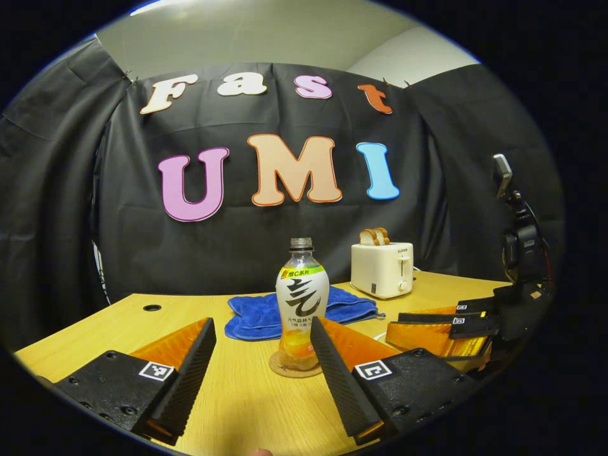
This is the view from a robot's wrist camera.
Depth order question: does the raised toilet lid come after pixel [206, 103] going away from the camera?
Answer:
Can't see any raised toilet lid
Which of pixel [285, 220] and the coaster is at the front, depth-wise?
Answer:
The coaster
